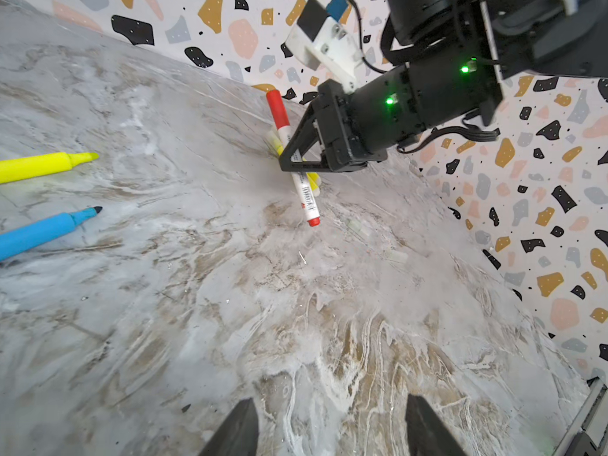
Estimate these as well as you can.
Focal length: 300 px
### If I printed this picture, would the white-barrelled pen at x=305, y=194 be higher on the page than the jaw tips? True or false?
True.

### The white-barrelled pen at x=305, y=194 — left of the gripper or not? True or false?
True

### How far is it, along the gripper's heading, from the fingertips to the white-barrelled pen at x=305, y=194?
0.288 m or so.

